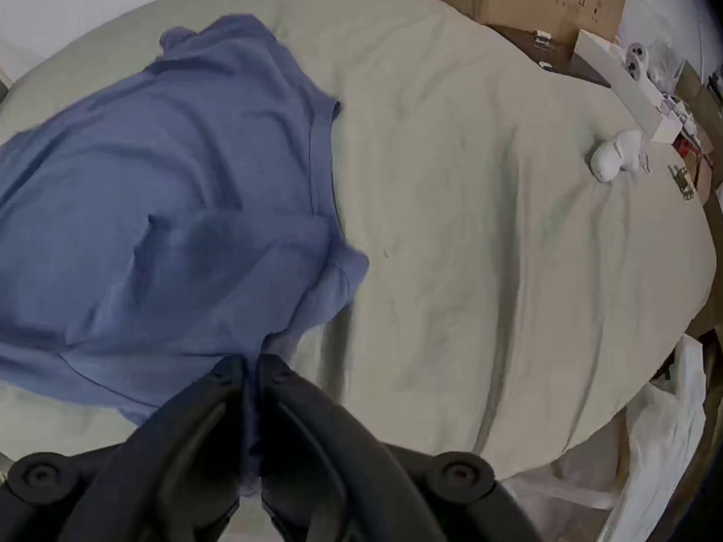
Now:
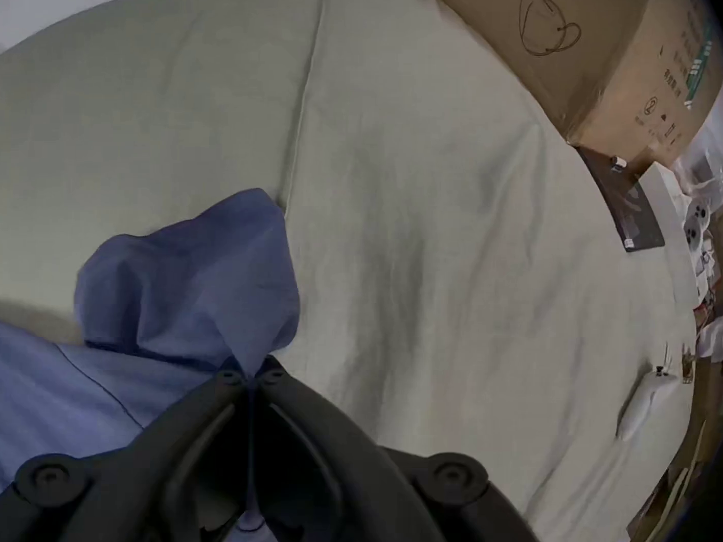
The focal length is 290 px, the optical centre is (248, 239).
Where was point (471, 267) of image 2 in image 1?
[379, 60]
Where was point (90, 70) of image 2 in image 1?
[140, 41]
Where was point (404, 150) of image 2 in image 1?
[335, 30]
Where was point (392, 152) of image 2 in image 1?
[328, 32]
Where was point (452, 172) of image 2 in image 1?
[366, 34]
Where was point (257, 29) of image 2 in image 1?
[248, 3]
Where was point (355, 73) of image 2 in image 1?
[308, 10]
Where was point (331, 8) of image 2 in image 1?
out of view
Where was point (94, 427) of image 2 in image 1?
[171, 142]
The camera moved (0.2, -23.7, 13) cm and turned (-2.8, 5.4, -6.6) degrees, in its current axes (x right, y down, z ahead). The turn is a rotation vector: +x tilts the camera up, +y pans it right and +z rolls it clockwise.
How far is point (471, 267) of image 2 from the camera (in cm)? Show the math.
In image 1: (379, 60)
Lens distortion: too large to triangulate
Depth by eye ≈ 16.6 cm
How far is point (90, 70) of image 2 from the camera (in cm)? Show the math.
In image 1: (140, 41)
Lens distortion: too large to triangulate
Depth by eye ≈ 34.1 cm
